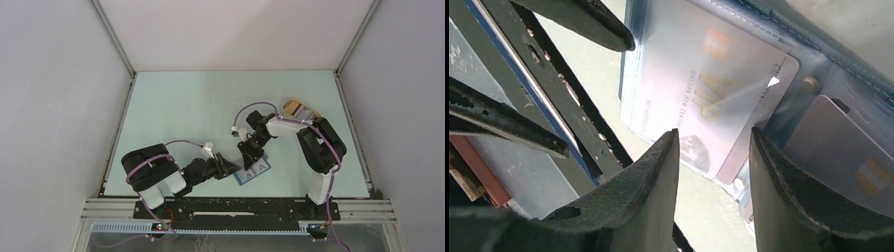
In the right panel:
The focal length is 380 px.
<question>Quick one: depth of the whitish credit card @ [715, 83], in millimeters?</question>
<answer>roughly 135 mm</answer>
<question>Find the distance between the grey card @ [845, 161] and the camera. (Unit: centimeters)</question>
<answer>roughly 10.8 cm</answer>
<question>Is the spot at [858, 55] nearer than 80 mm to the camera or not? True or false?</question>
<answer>false</answer>
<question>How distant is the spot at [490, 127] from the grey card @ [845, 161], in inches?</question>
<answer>roughly 4.1 in</answer>
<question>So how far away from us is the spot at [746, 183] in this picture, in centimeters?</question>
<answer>roughly 16.7 cm</answer>
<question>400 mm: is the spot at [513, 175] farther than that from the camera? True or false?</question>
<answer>true</answer>
